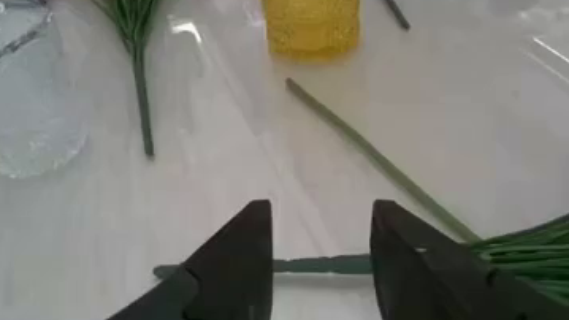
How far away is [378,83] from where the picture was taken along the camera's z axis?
304mm

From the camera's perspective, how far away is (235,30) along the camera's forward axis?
1.194 ft

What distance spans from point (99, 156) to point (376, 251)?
0.709 ft

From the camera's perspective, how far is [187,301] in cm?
6.3

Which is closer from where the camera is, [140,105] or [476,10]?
[140,105]

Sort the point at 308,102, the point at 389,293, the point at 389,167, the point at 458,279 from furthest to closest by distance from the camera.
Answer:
the point at 308,102 → the point at 389,167 → the point at 389,293 → the point at 458,279

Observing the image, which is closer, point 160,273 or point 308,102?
point 160,273

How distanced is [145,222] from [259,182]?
0.058 m

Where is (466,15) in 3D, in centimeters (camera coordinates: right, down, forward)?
(12.6, -10.1, 35.2)

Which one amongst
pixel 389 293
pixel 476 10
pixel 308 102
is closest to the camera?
pixel 389 293

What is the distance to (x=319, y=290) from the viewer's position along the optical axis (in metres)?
0.207

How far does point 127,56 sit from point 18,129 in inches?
4.79

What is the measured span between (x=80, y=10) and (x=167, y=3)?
0.241ft

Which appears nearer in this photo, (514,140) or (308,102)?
(514,140)

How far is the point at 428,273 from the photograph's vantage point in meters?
0.075

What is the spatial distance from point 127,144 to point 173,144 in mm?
27

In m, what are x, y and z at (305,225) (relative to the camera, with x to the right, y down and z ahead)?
(0.009, 0.029, 0.232)

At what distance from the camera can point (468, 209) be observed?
0.229 meters

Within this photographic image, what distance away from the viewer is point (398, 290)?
0.088 metres

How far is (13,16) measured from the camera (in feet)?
0.756

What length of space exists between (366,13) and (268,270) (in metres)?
0.309

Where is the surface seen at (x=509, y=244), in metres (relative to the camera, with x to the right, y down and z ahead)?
(0.090, 0.034, 0.208)

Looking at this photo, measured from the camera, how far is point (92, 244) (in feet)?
0.768
